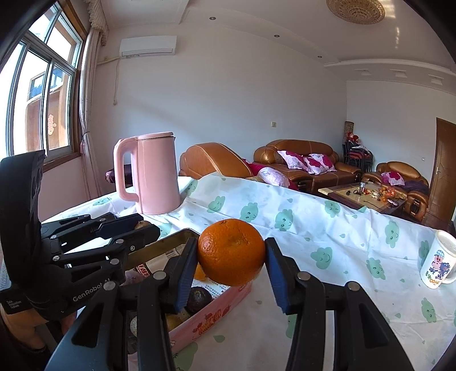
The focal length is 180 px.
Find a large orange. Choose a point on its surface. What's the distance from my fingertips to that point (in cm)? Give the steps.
Where the fingertips would meet: at (231, 244), depth ≈ 12.9 cm
Large orange: at (231, 252), depth ≈ 10.0 cm
Ahead = object depth − fingertip depth = 10.0 − 12.9 = -2.9 cm
Right of the fingertips ≈ 0.0 cm
Down from the fingertips ≈ -0.4 cm
Straight-line distance = √(ahead² + right² + down²) = √((-2.9)² + 0.0² + (-0.4)²) = 2.9 cm
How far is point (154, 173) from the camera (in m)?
0.42
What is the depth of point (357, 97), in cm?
308.5
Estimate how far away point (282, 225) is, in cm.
39.4
